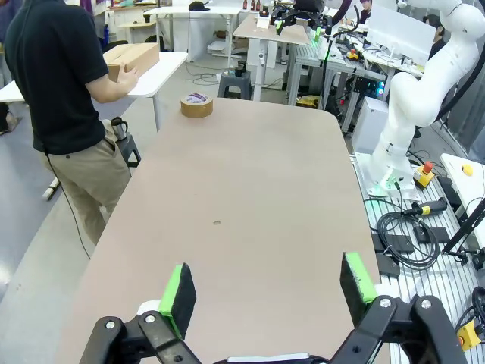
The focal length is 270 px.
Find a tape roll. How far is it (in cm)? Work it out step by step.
Location: (195, 105)
Opposite edges: (181, 105), (212, 105)
Size in pixels = 212 - 181 = 31 px
Real size ≈ 10.4 cm
Distance from the camera = focal length * real size / size in pixels = 270 * 10.4 / 31 = 90.6 cm
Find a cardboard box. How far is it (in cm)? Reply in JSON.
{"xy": [142, 56], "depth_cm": 113.6}
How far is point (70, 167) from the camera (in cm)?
81.0
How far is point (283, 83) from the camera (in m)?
3.105
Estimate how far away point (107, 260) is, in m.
0.495
